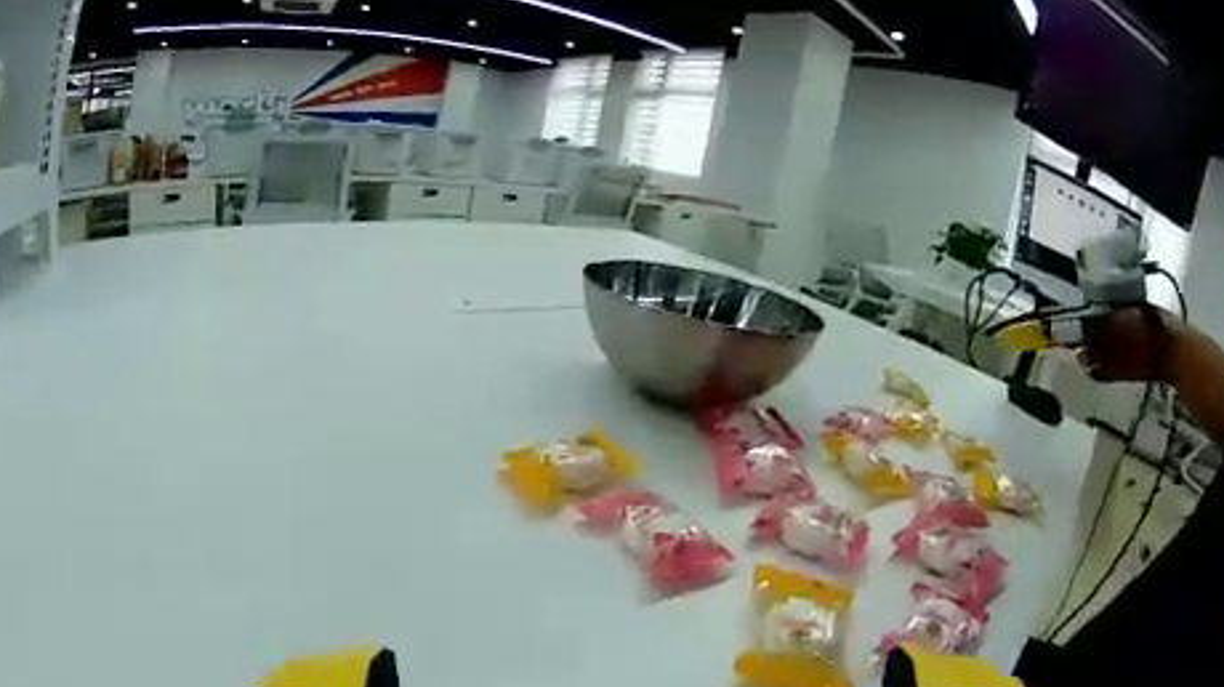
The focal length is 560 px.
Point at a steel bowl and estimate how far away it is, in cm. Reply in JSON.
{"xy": [698, 339], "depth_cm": 36.8}
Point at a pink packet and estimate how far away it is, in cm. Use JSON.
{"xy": [682, 557], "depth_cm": 25.5}
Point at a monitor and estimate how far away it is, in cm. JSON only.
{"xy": [1065, 211], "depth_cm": 83.9}
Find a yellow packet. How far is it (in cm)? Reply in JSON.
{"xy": [794, 659], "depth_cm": 20.2}
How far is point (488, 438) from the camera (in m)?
0.350
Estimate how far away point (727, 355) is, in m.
0.377
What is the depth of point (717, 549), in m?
0.268
